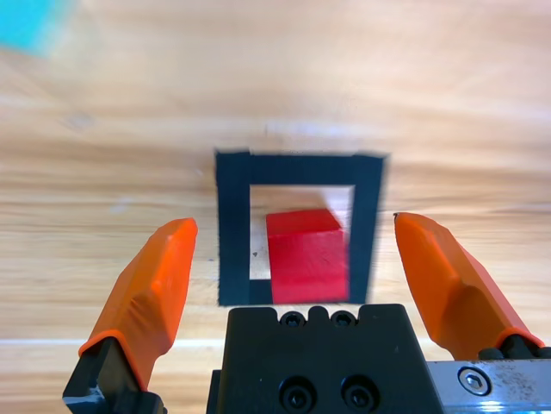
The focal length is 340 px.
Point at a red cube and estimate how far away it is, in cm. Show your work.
Position in the image: (306, 241)
Opposite edges: (270, 260), (347, 253)
Apparent span = sqrt((347 - 270)^2 + (260 - 253)^2) = 77 px
True span ≈ 4.1 cm
Depth = focal length * true span / apparent span = 340 * 4.1 / 77 = 18.1 cm
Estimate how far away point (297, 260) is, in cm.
17.8
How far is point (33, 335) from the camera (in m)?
0.228
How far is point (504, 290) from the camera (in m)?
0.236
